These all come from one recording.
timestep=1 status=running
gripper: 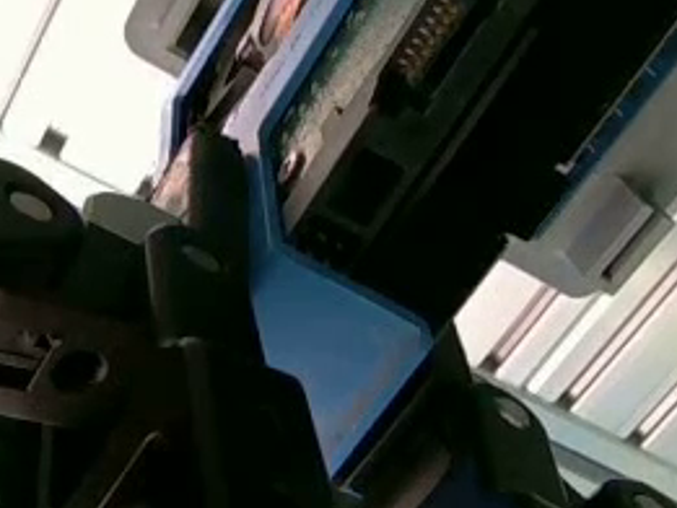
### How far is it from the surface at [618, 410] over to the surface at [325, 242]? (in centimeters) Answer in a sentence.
Going straight from the surface at [618, 410] to the surface at [325, 242] covers 34.3 centimeters.

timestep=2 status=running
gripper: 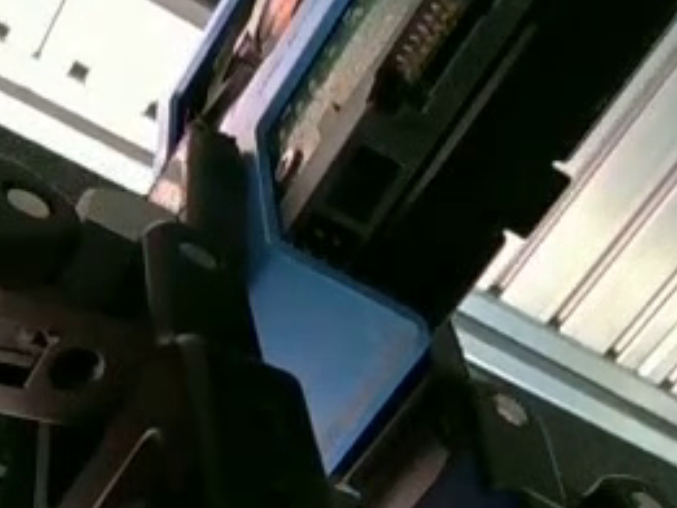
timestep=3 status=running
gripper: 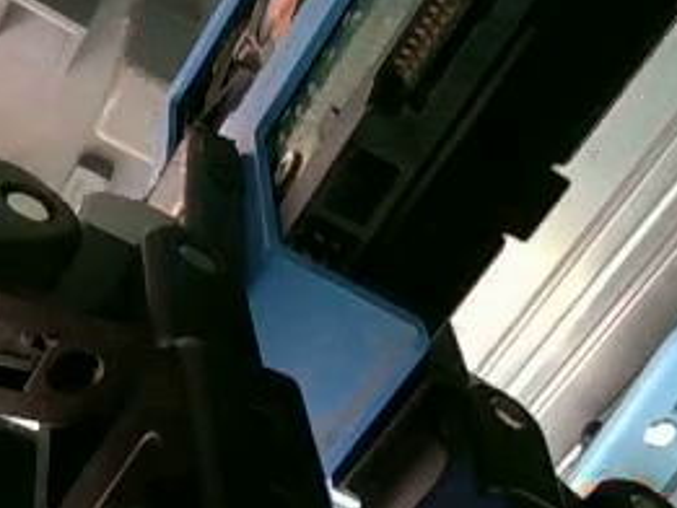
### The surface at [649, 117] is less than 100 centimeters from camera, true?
Yep.

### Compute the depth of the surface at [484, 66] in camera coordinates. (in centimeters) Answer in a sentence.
Measured from the camera, the surface at [484, 66] is 12.8 centimeters away.

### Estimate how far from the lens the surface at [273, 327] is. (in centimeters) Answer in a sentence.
Seen from the camera, the surface at [273, 327] lies at a depth of 13.2 centimeters.

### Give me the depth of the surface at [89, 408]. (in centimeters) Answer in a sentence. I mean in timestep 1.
The image puts the surface at [89, 408] at a depth of 10.7 centimeters.

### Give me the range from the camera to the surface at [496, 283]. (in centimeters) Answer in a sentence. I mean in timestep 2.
Along the camera's viewing axis, the surface at [496, 283] is 54.3 centimeters out.

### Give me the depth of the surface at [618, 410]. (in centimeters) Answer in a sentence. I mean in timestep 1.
The surface at [618, 410] is at a depth of 44.9 centimeters.

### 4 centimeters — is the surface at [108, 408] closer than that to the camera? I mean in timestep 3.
Nope.

